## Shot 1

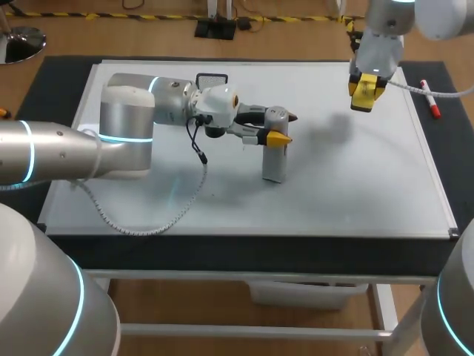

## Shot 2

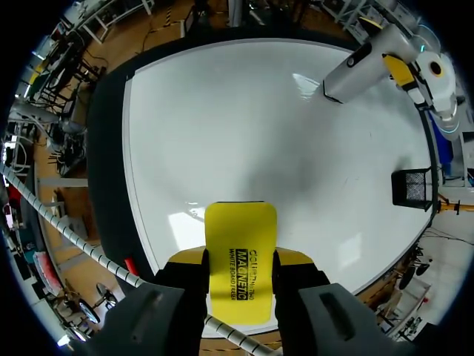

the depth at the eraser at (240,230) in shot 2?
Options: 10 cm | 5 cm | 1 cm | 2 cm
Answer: 10 cm
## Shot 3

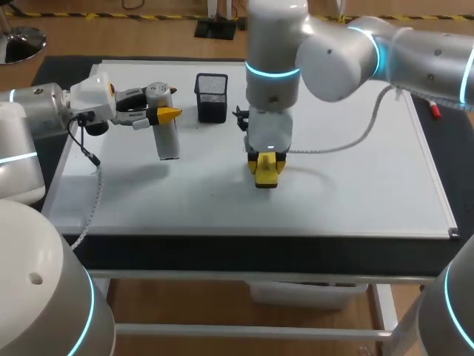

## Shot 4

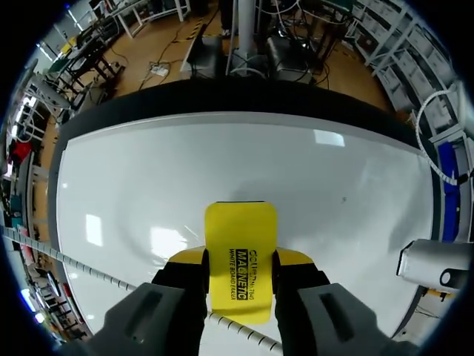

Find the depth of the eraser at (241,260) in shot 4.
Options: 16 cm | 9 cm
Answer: 9 cm
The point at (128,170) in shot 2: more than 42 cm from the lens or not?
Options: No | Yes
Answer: No
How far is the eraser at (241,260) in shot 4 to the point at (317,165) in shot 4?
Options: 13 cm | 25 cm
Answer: 13 cm
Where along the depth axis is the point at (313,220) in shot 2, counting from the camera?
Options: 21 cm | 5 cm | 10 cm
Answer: 21 cm
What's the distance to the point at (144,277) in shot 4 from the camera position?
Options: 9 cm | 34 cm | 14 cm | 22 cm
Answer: 14 cm
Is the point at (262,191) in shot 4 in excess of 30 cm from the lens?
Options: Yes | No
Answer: No
